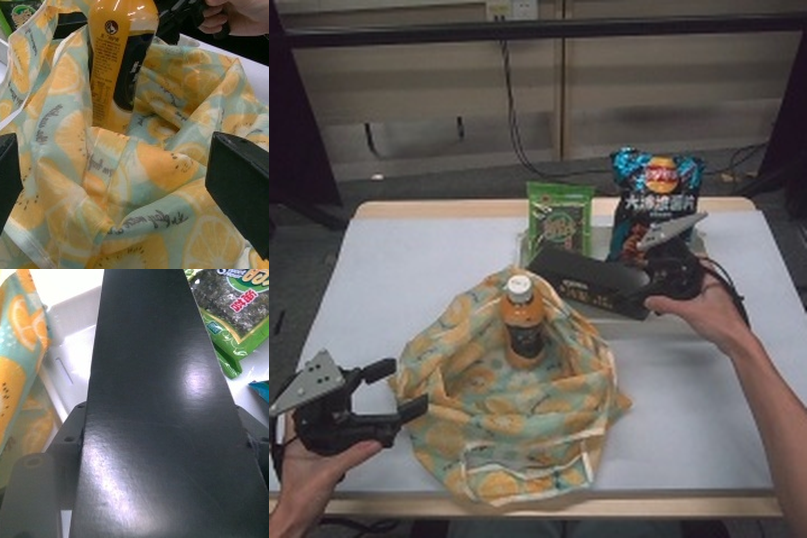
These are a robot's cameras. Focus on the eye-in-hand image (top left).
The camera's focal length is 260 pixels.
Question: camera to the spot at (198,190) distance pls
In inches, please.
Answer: I'd say 5.4 in.

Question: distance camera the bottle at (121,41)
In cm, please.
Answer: The depth is 21.0 cm.

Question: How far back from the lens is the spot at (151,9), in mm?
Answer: Depth: 209 mm.

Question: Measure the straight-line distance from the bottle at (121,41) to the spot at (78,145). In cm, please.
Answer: I'd say 11.3 cm.

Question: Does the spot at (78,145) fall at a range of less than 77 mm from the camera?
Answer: No

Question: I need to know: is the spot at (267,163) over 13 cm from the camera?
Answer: No

